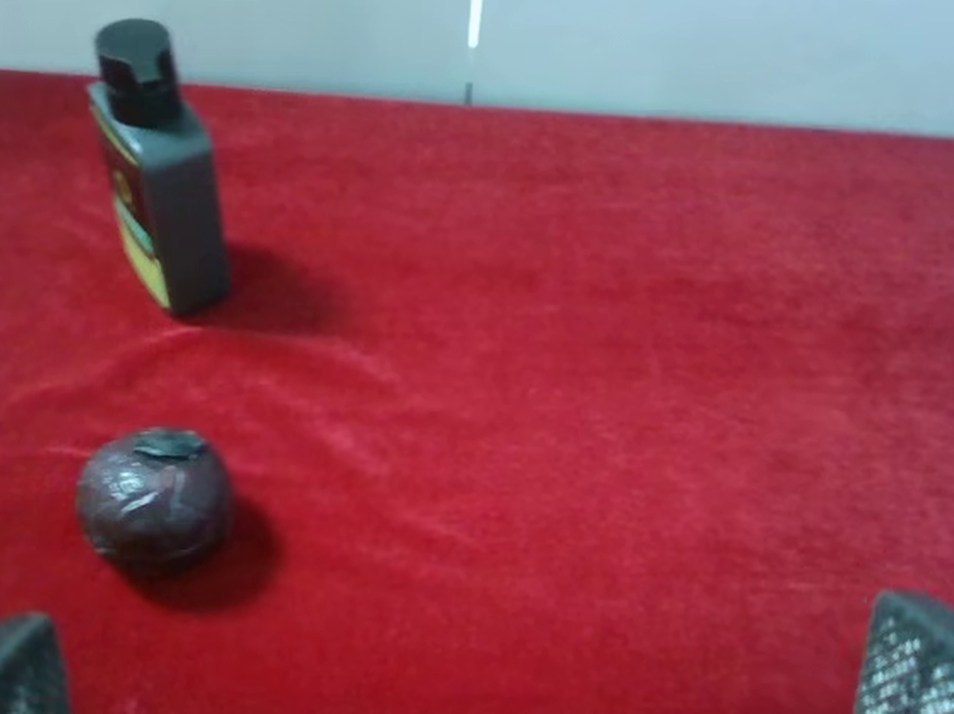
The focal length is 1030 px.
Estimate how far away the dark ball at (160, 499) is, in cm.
37.5
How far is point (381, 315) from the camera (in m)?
0.52
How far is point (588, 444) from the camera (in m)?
0.47
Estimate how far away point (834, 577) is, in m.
0.43
